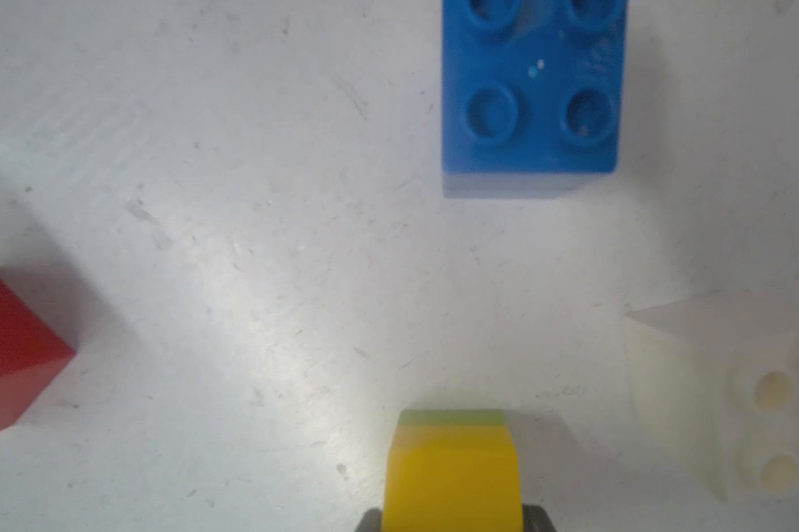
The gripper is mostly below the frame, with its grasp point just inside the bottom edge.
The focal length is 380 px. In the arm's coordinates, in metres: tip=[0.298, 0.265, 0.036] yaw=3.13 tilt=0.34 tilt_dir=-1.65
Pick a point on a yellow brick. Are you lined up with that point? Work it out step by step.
Yellow brick: at (451, 479)
Going straight down, the gripper lands at: (434, 518)
Offset right in the picture ≈ 0.004 m
Offset up in the picture ≈ 0.014 m
Picture right, in the arm's axes = (cos(yaw), sin(yaw)) = (cos(3.13), sin(3.13)) = (-1.000, 0.012)
Picture up, in the arm's axes = (-sin(yaw), cos(yaw)) = (-0.012, -1.000)
Move = offset right * picture right + offset up * picture up = 0.004 * (-1.000, 0.012) + 0.014 * (-0.012, -1.000) = (-0.004, -0.014) m
Target = tip + move = (0.298, 0.265) + (-0.004, -0.014) = (0.294, 0.251) m
Distance to move = sqrt((-0.004)^2 + (-0.014)^2) = 0.015 m
Lined up (within 0.02 m)? 0.015 < 0.02, so yes
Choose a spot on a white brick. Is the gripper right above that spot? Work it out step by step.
White brick: at (756, 397)
Going straight down, the gripper lands at: (434, 518)
Offset right in the picture ≈ 0.061 m
Offset up in the picture ≈ 0.036 m
Picture right, in the arm's axes = (cos(yaw), sin(yaw)) = (cos(3.13), sin(3.13)) = (-1.000, 0.012)
Picture up, in the arm's axes = (-sin(yaw), cos(yaw)) = (-0.012, -1.000)
Move = offset right * picture right + offset up * picture up = 0.061 * (-1.000, 0.012) + 0.036 * (-0.012, -1.000) = (-0.061, -0.035) m
Target = tip + move = (0.298, 0.265) + (-0.061, -0.035) = (0.237, 0.230) m
Distance to move = sqrt((-0.061)^2 + (-0.035)^2) = 0.070 m
Lined up (within 0.02 m)? 0.070 >= 0.02, so no
